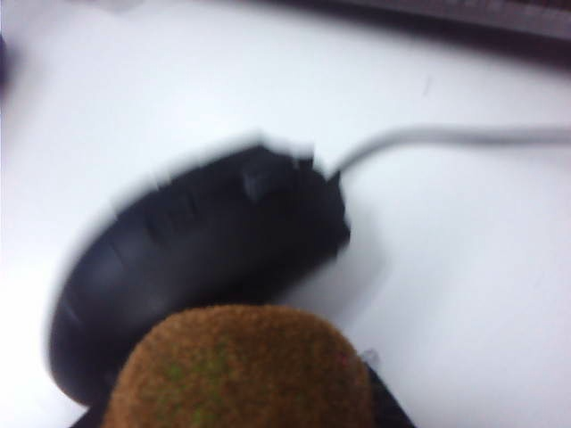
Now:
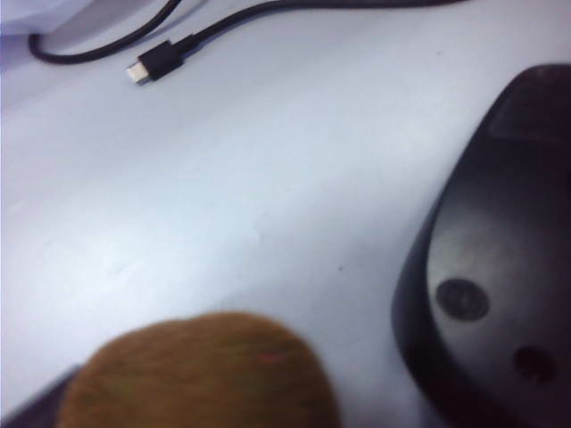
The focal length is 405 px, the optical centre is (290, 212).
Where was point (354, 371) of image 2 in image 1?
out of view
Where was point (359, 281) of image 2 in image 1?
out of view
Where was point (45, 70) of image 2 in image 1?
out of view
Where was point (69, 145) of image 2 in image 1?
out of view
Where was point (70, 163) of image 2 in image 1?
out of view
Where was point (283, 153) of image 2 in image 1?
out of view
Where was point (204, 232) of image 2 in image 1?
out of view
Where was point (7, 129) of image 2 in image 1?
out of view
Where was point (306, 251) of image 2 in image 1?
out of view
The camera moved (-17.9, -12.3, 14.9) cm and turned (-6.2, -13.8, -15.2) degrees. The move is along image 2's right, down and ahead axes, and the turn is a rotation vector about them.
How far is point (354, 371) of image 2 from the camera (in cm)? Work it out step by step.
In image 1: out of view, so can't triangulate
Depth: about 10.6 cm
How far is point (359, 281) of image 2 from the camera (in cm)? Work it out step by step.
In image 1: out of view, so can't triangulate
Depth: about 11.8 cm
